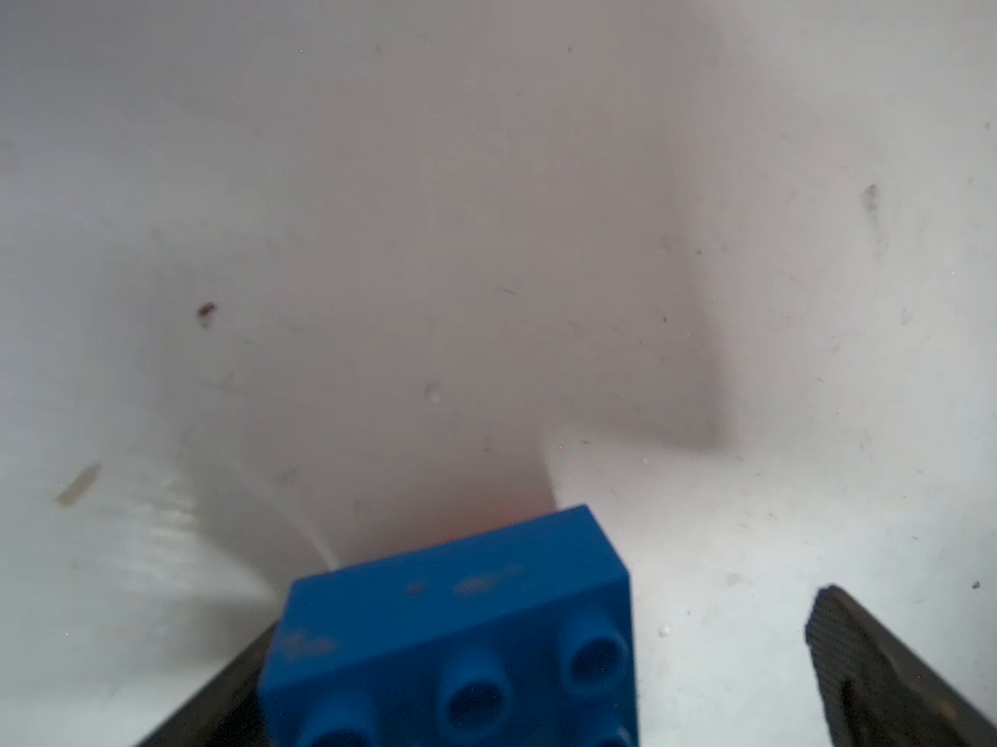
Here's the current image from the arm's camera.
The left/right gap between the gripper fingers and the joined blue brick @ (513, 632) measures eight millimetres to the left.
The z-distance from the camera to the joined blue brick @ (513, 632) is sixty-nine millimetres.
